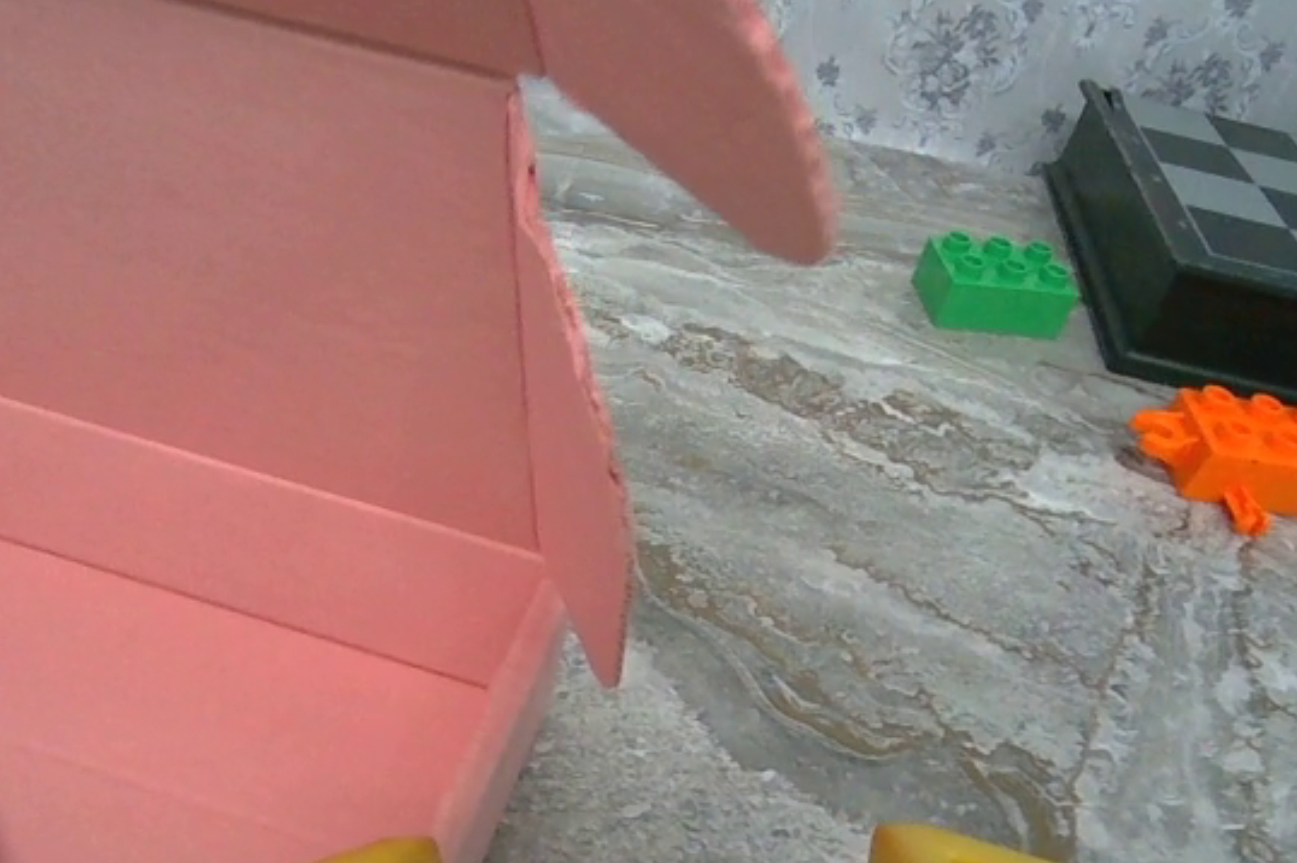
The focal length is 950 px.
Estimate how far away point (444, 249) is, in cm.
11.7
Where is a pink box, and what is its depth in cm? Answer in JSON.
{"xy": [249, 502], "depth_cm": 17.4}
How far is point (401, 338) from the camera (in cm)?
13.1
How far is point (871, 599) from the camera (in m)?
0.24
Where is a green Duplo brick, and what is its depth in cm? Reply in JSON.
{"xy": [977, 285], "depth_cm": 32.5}
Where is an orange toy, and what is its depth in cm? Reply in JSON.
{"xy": [1257, 454], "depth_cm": 27.7}
